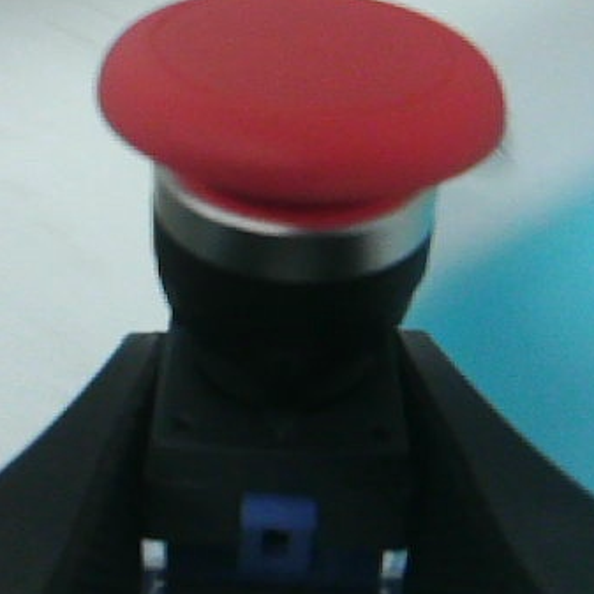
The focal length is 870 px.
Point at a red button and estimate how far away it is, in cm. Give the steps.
Location: (316, 108)
Edge pixels: (103, 72), (499, 138)
Apparent size = √((499 − 103)² + (138 − 72)²) = 401 px
True size ≈ 4.1 cm
Depth = focal length × true size / apparent size = 870 × 4.1 / 401 = 8.9 cm
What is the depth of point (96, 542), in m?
0.071
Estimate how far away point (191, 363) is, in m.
0.099
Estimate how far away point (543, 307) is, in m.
0.406
